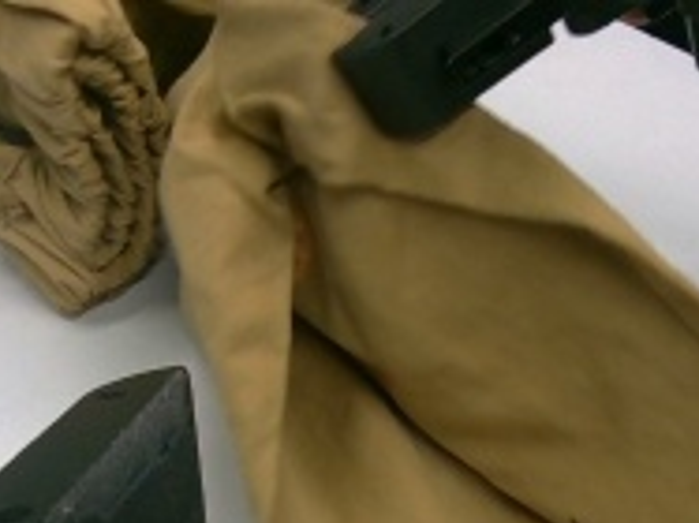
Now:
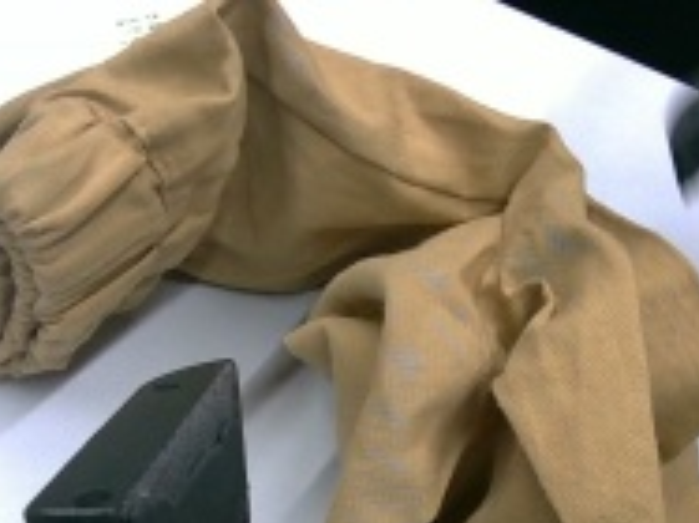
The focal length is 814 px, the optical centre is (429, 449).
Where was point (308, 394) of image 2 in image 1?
hidden
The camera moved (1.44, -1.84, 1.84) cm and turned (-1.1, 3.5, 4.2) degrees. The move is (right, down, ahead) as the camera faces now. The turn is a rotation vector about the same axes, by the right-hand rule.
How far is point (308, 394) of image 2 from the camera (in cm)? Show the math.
Same point in image 1: hidden, so can't triangulate
Depth ≈ 25.2 cm
